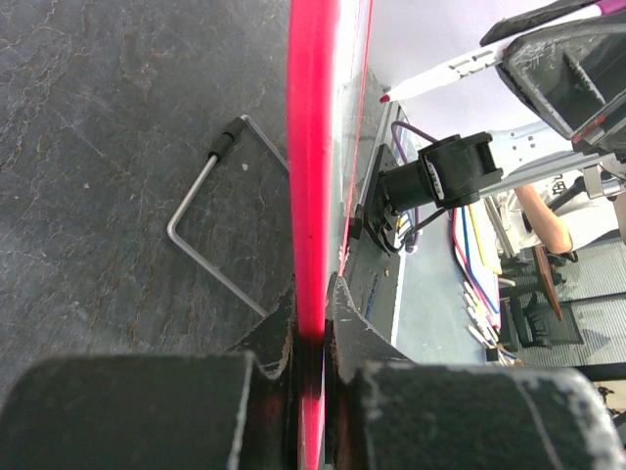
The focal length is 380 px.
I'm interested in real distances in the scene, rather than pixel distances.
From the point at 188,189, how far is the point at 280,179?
4.39 inches

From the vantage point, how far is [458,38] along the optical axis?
658mm

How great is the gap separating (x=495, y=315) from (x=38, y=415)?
3.349ft

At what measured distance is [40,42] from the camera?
0.680 ft

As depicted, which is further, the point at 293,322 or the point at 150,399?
the point at 293,322

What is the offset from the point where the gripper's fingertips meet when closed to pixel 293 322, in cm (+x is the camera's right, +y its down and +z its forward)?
(-0.4, 0.3, -4.8)

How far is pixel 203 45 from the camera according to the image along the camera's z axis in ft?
1.054

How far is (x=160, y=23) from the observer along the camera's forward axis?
28.7 centimetres

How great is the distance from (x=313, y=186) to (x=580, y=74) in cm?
21.1

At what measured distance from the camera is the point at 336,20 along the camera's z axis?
50 millimetres

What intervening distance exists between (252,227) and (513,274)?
4142 millimetres

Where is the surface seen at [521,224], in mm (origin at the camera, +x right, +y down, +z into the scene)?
(765, -42, 1438)

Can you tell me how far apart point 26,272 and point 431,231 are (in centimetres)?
65.4

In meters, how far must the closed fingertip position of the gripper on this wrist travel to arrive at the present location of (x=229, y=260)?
0.145

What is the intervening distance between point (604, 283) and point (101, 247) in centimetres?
507.8

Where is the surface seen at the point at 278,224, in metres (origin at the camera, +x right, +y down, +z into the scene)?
(-0.036, -0.010, 0.339)

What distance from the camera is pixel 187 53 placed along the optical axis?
301 millimetres

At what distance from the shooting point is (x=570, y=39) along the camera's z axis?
0.185m

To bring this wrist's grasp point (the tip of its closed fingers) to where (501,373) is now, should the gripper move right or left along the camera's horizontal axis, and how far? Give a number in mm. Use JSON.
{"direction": "right", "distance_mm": 18}

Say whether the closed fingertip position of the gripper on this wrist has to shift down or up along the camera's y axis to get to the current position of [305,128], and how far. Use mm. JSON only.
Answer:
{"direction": "up", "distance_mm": 35}

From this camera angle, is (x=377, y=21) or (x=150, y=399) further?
(x=377, y=21)

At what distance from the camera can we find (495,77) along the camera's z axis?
2.317 feet

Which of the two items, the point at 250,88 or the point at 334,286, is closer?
the point at 334,286

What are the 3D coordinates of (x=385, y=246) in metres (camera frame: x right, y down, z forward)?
(0.086, 0.013, 0.498)

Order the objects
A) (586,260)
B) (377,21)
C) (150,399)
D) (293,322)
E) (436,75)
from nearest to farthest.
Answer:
1. (150,399)
2. (293,322)
3. (436,75)
4. (377,21)
5. (586,260)

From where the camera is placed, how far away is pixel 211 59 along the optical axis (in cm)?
32.5

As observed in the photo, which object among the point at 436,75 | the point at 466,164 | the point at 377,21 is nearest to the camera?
the point at 436,75
